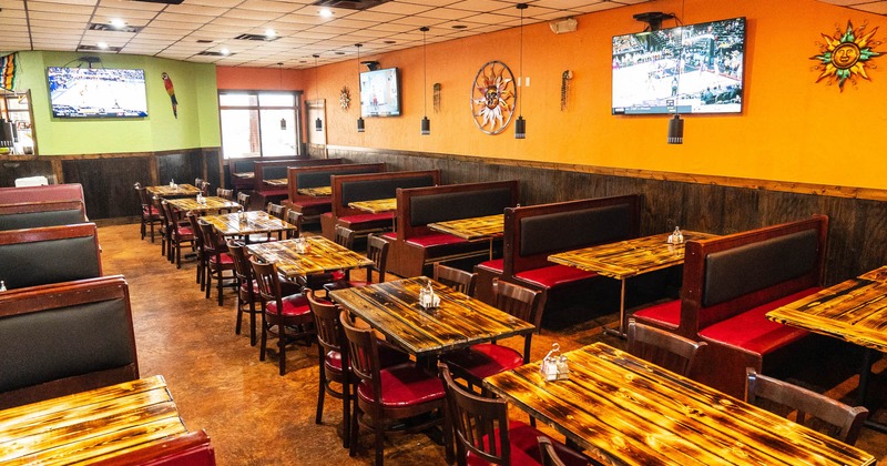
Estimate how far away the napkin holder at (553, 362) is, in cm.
262.7
